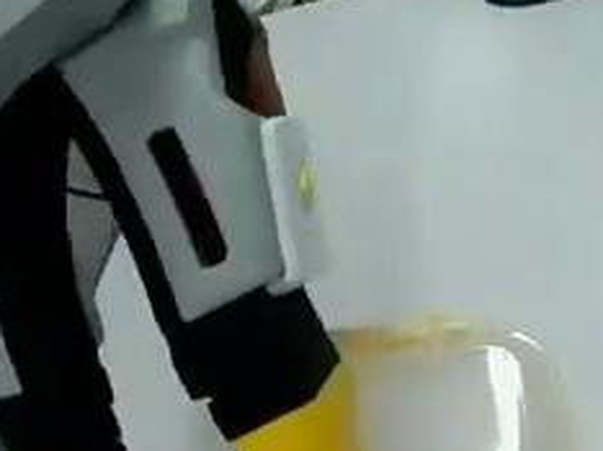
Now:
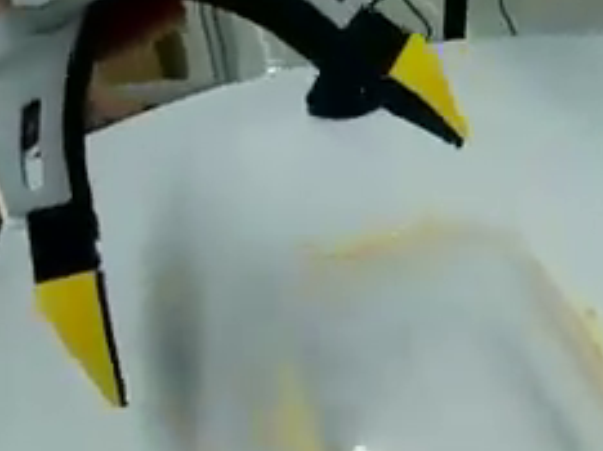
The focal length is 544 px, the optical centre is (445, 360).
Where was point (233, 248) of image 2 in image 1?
[402, 73]
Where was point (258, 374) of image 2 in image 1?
[400, 142]
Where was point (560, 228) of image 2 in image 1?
out of view
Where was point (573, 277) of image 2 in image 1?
out of view
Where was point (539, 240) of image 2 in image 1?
out of view
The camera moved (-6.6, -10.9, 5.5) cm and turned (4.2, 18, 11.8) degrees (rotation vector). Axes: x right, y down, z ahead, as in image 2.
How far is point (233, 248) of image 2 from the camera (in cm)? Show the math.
Same point in image 1: (402, 73)
Lens distortion: too large to triangulate
Estimated depth ≈ 31.7 cm
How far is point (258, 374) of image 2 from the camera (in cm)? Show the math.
Same point in image 1: (400, 142)
Lens distortion: too large to triangulate
Estimated depth ≈ 26.5 cm
